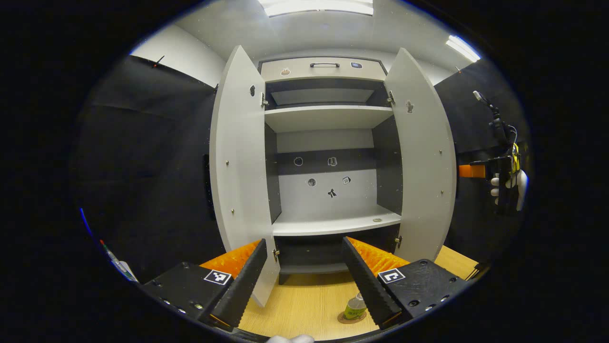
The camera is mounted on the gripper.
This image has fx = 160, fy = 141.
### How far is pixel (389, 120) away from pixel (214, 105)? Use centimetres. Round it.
57

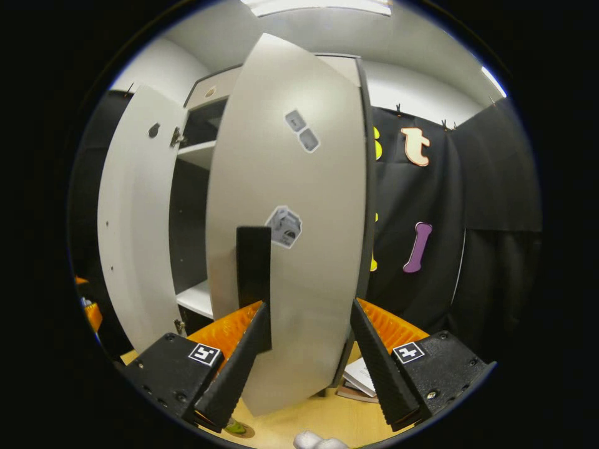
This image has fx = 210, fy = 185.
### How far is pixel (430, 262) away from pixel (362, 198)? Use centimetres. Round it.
77

